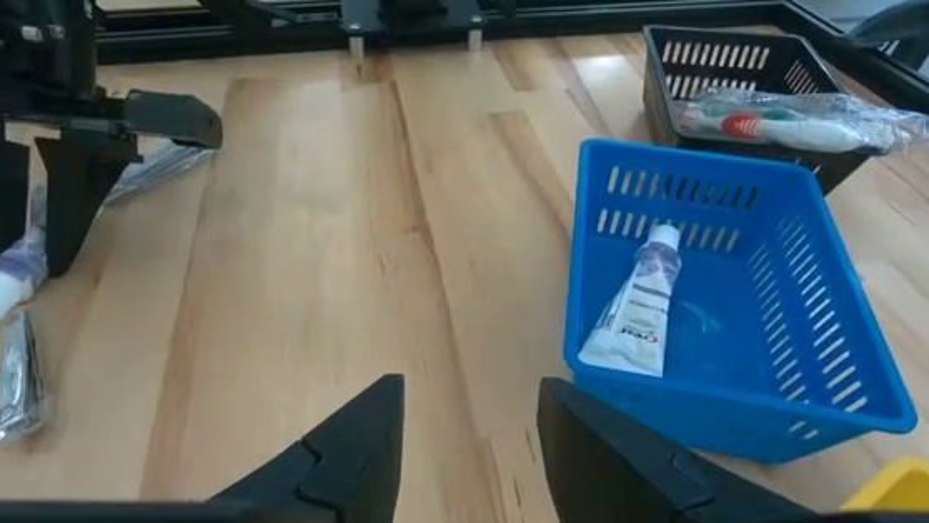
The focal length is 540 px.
To bring the tool in line with the black bin at (700, 59), nudge it right.
To bring the tool in line with the blue bin at (781, 382), nudge it right.
To bring the tool in line with the small tube at (20, 417), nudge it left.
To be level with the blue bin at (781, 382), the gripper must still advance 12 cm.
In camera coordinates, the small tube at (20, 417) has a depth of 22 cm.
The along-axis distance from the fingertips to the black bin at (700, 59) works out to 35 cm.
To point straight at the small tube at (20, 417), the robot's hand shifts in its camera picture down.
